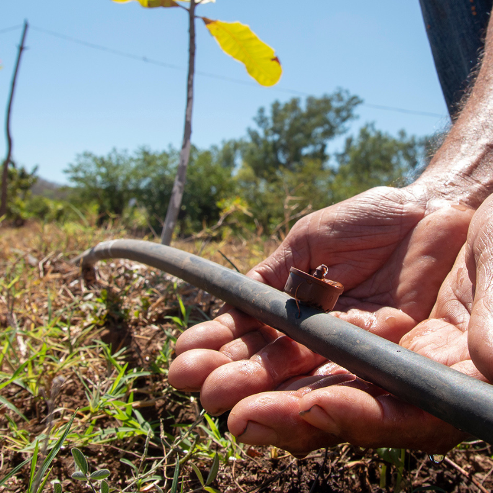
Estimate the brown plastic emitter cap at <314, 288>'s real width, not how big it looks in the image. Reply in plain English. I'd estimate 0.024 metres.
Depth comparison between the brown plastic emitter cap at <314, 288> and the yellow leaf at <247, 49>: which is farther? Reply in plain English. I'd go with the yellow leaf.
